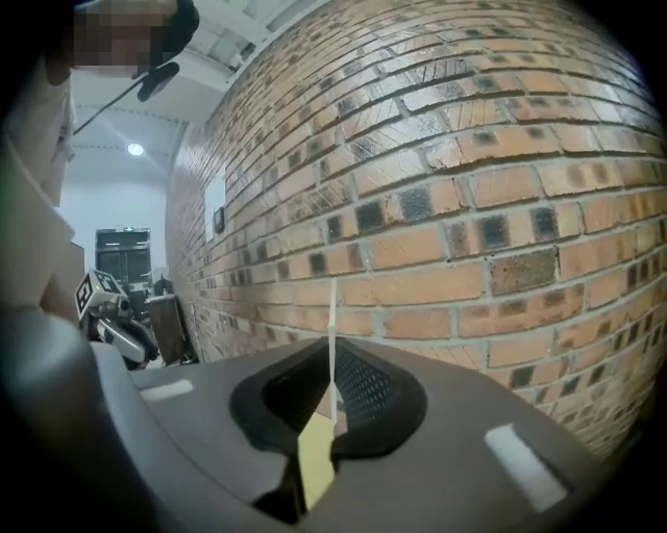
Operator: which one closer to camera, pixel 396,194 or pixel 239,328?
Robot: pixel 396,194
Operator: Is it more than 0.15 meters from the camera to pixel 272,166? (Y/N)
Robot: Y
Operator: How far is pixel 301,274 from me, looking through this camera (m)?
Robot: approx. 0.34 meters
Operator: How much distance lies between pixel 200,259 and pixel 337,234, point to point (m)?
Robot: approx. 0.96 meters
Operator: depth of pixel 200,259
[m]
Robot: approx. 0.79 meters
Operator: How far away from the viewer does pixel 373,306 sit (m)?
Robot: approx. 0.26 meters
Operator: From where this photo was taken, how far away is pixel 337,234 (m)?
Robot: approx. 0.28 meters
